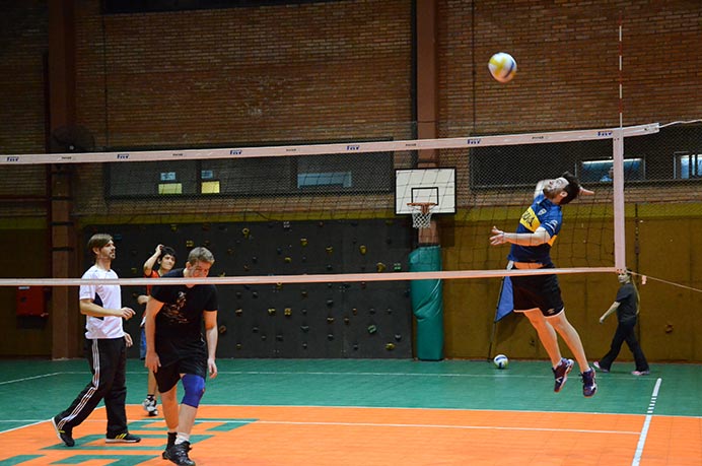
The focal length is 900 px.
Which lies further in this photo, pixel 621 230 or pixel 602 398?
pixel 602 398

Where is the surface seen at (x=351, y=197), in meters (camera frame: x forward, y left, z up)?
(20.53, -0.01, 0.81)

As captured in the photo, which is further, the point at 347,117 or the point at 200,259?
the point at 347,117

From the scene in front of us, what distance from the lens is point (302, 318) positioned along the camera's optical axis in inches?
819

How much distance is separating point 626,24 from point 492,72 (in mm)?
9669

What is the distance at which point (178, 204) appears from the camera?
21422 mm

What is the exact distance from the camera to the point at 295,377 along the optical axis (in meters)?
17.3

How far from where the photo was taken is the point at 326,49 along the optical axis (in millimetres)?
21172

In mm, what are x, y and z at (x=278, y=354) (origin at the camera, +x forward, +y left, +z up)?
(20906, 1691, -2837)

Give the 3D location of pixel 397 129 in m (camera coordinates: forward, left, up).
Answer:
(20.59, -1.06, 2.38)

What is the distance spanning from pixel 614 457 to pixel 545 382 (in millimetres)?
6935

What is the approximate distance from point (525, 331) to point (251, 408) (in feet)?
28.3

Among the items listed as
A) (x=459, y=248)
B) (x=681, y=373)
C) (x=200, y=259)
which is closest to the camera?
(x=200, y=259)

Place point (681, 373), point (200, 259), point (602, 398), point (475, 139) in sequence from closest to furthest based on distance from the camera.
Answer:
point (200, 259) < point (475, 139) < point (602, 398) < point (681, 373)

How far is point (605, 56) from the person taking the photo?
773 inches

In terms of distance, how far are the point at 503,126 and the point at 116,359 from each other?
12362 millimetres

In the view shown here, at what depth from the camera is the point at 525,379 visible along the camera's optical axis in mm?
16281

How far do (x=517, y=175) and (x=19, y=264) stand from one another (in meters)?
12.3

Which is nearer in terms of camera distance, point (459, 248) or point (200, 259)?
point (200, 259)

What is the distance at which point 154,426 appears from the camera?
1116 cm

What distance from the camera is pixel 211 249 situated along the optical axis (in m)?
21.0

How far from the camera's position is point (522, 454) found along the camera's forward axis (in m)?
9.02

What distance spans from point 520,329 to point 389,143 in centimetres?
1065
